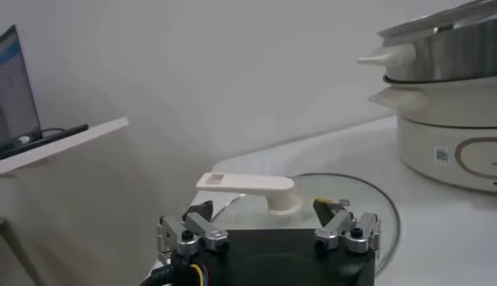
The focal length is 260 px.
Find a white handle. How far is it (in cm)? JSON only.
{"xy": [396, 56], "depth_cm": 31.3}
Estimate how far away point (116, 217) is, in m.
0.891
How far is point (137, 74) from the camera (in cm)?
73.7
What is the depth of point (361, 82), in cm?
67.8
